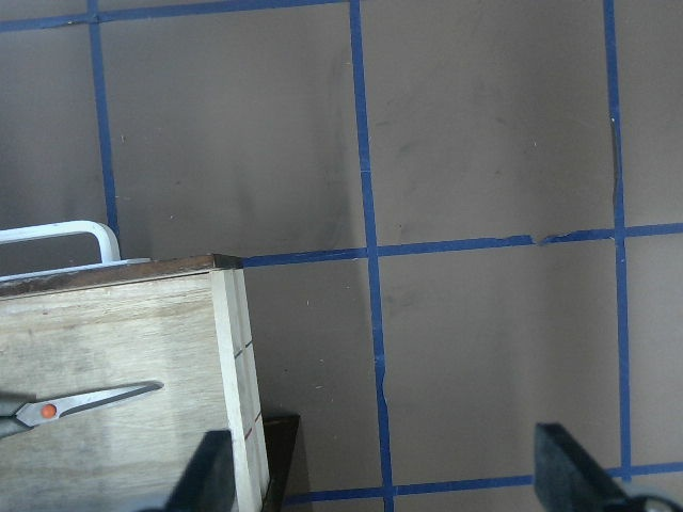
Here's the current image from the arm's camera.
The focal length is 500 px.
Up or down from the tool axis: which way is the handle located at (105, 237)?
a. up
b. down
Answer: a
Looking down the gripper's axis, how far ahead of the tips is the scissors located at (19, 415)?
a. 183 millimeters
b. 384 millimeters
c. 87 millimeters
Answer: a
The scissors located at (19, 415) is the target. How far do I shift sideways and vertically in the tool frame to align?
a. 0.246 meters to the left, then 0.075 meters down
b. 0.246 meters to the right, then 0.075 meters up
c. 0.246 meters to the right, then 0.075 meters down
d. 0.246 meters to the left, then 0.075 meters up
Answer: a
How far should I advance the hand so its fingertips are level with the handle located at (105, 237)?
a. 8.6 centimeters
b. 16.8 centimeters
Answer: b
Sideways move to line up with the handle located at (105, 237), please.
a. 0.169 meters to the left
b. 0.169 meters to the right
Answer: a
